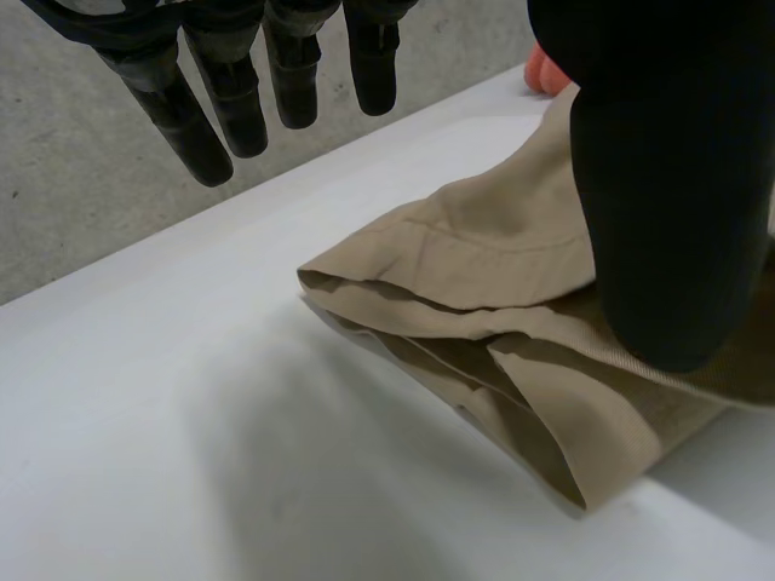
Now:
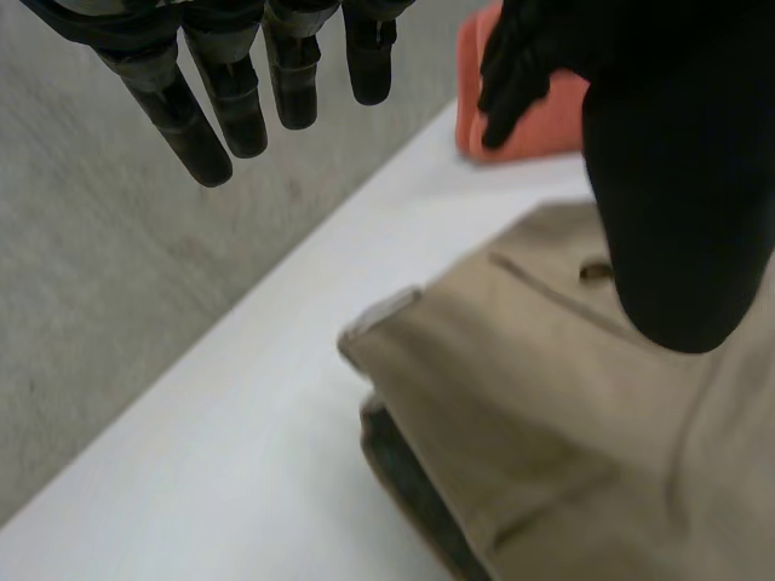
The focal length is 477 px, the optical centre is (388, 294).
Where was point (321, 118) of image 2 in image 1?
hidden
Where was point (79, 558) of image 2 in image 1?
[13, 358]
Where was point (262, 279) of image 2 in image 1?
[284, 171]
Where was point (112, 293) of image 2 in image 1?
[127, 127]
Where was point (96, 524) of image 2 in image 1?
[41, 334]
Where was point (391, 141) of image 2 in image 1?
[451, 80]
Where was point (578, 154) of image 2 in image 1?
hidden
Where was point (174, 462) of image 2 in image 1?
[144, 292]
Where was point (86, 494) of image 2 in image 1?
[40, 313]
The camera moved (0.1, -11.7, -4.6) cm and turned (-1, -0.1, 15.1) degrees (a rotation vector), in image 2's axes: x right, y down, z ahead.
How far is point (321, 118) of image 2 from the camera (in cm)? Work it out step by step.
In image 1: hidden, so can't triangulate
Estimated depth ≈ 73.9 cm
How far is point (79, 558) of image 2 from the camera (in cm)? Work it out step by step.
In image 1: (13, 358)
Lens distortion: small
Corrected for the turn = (13, 358) rotated by (1, 0.1, -15.1) degrees = (44, 444)
Parallax in y = 444 − 558 = -114 px
Pixels from centre = 444 − 294 = 150 px
Depth = (focal length × move down − pixels from centre × move ahead) / parallax = (477 × (-11.7) − 150 × (-4.6)) / (-114) = (-5580.9 − (-690)) / (-114) = -4890.9 / (-114) = 42.9 cm
